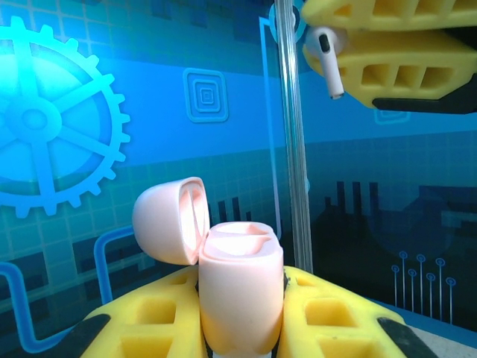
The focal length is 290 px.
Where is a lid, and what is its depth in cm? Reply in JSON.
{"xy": [171, 221], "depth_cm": 6.8}
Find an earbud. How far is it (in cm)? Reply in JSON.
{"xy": [325, 42], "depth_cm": 10.8}
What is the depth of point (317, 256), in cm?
84.9
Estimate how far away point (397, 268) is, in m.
0.687
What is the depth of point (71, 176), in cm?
46.6
